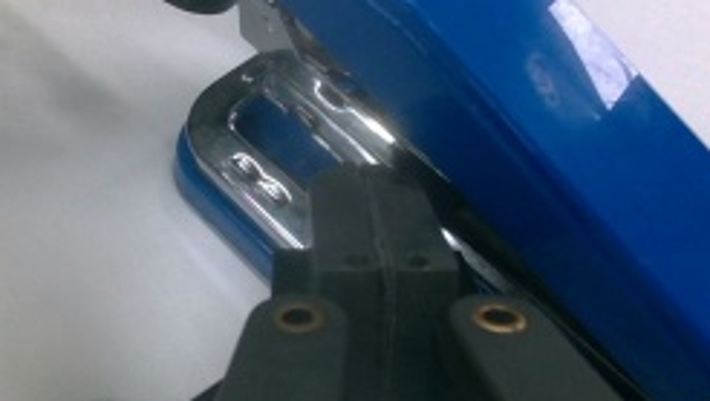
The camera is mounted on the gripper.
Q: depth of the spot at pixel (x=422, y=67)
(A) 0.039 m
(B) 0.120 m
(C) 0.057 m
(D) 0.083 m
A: (D)
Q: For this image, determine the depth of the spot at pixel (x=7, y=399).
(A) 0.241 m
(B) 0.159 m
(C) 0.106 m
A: (C)
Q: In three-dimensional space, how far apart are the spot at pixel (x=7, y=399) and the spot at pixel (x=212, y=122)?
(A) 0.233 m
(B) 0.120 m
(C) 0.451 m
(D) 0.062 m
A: (D)
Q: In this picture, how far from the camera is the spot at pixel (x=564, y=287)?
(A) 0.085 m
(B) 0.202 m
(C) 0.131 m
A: (A)
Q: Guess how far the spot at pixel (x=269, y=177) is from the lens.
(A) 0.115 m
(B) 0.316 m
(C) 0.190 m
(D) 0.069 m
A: (A)
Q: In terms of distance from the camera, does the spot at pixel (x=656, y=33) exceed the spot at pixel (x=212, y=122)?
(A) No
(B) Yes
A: (B)
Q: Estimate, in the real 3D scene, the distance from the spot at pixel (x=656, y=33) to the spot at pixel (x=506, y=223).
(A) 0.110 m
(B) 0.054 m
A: (A)
